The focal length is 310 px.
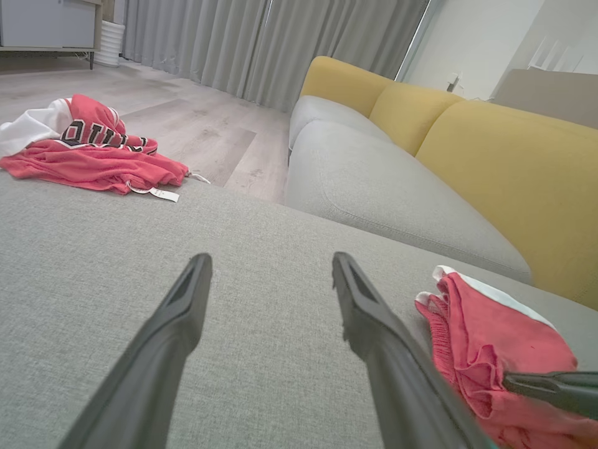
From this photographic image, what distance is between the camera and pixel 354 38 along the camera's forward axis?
332.9cm

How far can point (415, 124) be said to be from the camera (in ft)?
5.771

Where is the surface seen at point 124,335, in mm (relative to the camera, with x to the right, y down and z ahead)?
(-117, 74, 190)

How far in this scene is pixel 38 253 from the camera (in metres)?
0.221

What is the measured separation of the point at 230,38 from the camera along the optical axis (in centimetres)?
329.3

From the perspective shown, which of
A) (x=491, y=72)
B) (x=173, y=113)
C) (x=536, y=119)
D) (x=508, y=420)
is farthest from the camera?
(x=173, y=113)

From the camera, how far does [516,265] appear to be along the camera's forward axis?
0.730m

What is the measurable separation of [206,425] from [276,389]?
0.050 m

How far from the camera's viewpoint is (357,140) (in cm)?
124.0

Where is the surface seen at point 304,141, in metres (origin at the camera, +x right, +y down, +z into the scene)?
(0.023, -0.339, 1.274)

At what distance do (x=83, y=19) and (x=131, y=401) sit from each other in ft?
9.865

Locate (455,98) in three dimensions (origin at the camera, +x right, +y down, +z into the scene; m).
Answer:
(0.790, -0.638, 1.628)

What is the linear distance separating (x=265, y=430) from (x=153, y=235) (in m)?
0.201

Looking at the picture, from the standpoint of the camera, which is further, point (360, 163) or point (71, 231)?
point (360, 163)

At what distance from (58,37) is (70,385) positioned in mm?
2700

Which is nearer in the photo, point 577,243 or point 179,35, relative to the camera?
point 577,243

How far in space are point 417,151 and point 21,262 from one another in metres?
1.787

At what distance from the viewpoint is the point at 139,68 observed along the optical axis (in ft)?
10.215

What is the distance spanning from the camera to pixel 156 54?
334.7 centimetres

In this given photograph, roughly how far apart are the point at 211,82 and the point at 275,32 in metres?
0.882

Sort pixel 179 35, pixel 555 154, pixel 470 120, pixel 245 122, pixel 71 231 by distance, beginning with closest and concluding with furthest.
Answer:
pixel 71 231
pixel 555 154
pixel 470 120
pixel 245 122
pixel 179 35

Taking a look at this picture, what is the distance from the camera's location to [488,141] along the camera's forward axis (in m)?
1.148

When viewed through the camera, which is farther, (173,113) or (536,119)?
(173,113)
